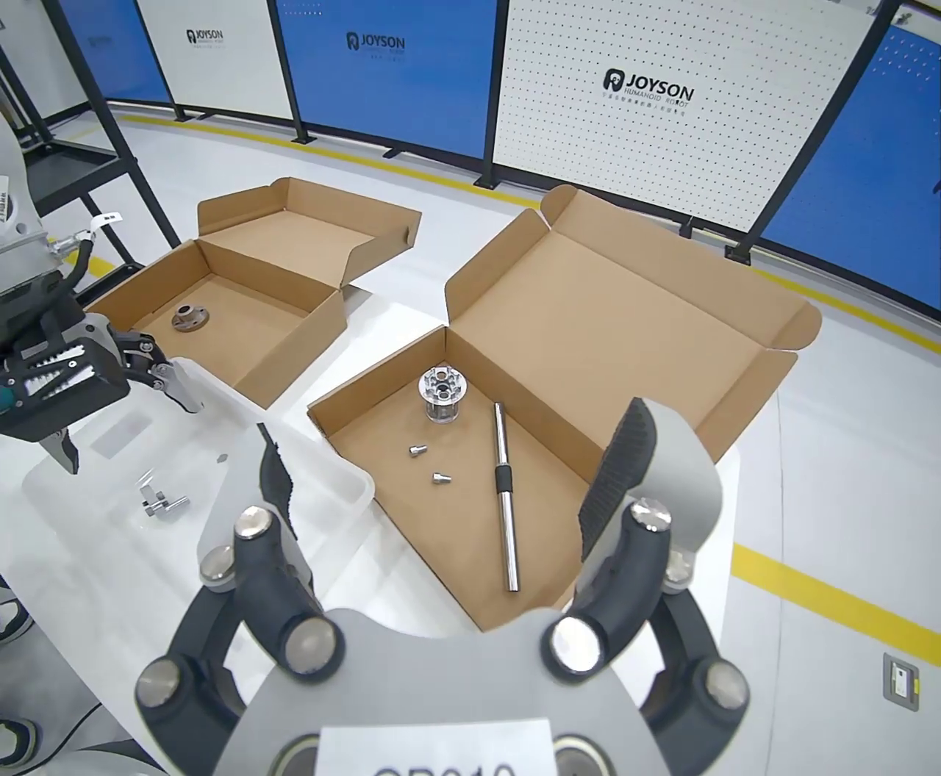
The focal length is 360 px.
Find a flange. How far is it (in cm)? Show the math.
Pixel: (189, 318)
Opposite edges: (172, 318), (209, 318)
Size in pixels = 209 − 172 = 37 px
Real size ≈ 5.7 cm
Distance = focal length × real size ÷ size in pixels = 360 × 5.7 ÷ 37 = 55.5 cm
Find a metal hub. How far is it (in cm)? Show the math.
Pixel: (439, 393)
Opposite edges: (436, 366), (454, 421)
Size in pixels = √((454 − 436)² + (421 − 366)²) = 58 px
Real size ≈ 7.3 cm
Distance = focal length × real size ÷ size in pixels = 360 × 7.3 ÷ 58 = 45.3 cm
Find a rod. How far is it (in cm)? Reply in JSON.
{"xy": [504, 496], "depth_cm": 39.1}
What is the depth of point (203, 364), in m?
0.498
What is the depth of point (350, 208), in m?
0.637
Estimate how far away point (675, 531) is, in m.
0.081
